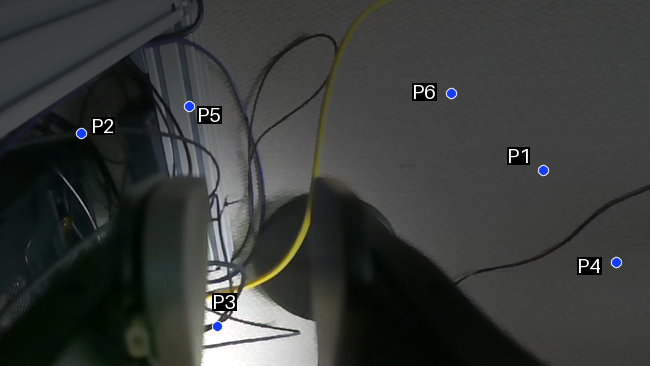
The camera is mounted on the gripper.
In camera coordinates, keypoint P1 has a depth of seven hundred thirty-six millimetres.
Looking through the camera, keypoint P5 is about six hundred sixty-four millimetres away.
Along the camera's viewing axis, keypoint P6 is six hundred ninety-four millimetres out.
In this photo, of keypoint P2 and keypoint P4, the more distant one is keypoint P4.
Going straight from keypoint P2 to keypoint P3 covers three hundred eighty-nine millimetres.
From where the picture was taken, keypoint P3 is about eight hundred twenty-four millimetres away.
